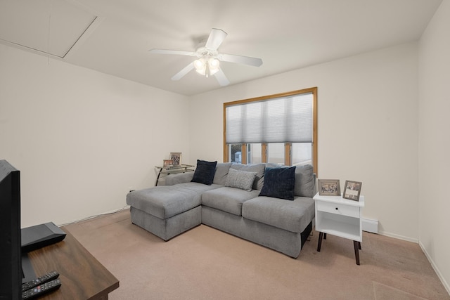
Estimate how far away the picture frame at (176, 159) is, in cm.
439.1
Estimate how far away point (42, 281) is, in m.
0.80
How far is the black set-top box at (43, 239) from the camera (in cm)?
116.7
